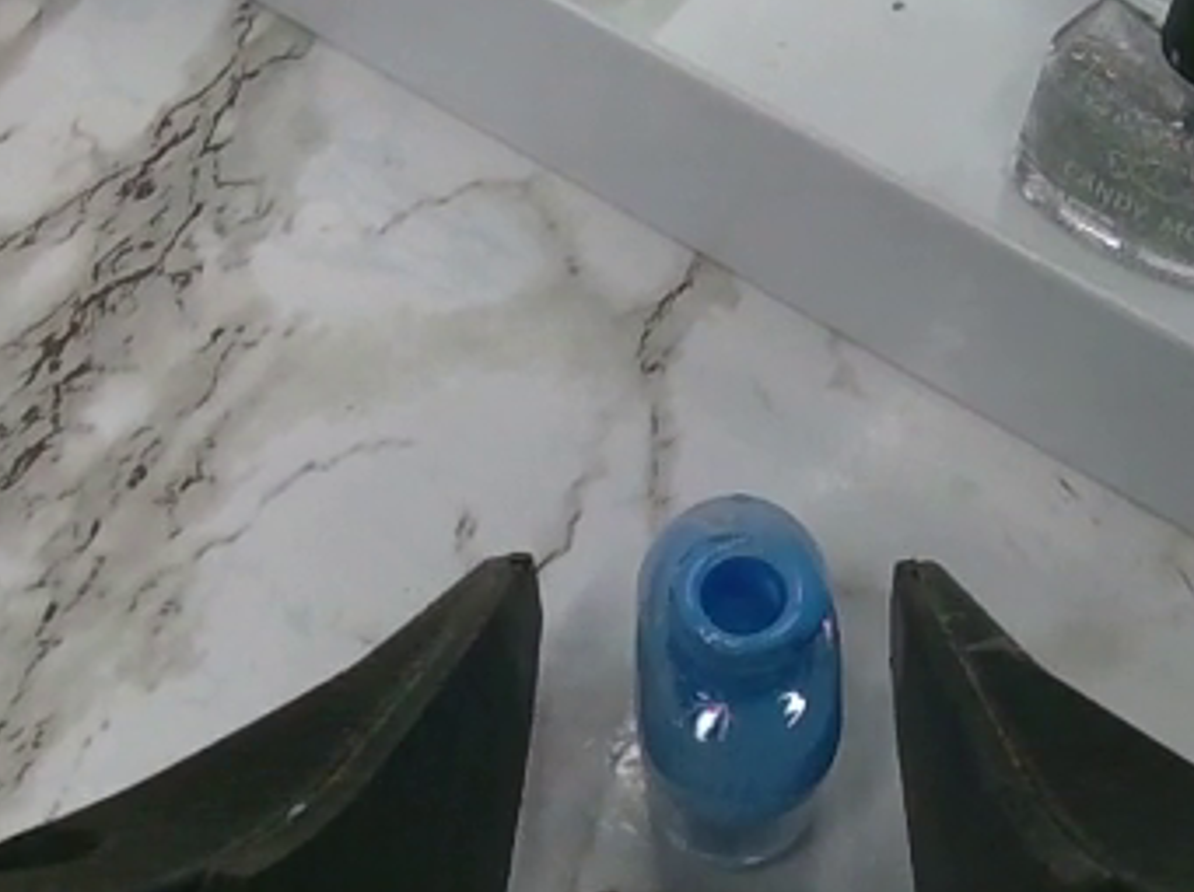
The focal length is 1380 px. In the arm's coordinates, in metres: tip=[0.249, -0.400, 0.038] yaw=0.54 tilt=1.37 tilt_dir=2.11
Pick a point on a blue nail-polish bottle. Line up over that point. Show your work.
Blue nail-polish bottle: pixel (737, 599)
Spot straight below the gripper: (713, 595)
Offset right in the picture ≈ 0.002 m
Offset up in the picture ≈ -0.008 m
Picture right, in the arm's axes = (cos(yaw), sin(yaw)) = (cos(0.54), sin(0.54)) = (0.858, 0.514)
Picture up, in the arm's axes = (-sin(yaw), cos(yaw)) = (-0.514, 0.858)
Move = offset right × picture right + offset up × picture up = 0.002 × (0.858, 0.514) + (-0.008) × (-0.514, 0.858) = (0.006, -0.006) m
Target = tip + move = (0.249, -0.400) + (0.006, -0.006) = (0.255, -0.406) m
Length of the move = √(0.006² + (-0.006)²) = 0.008 m
Lined up already (within 0.02 m)? 0.008 < 0.02, so yes
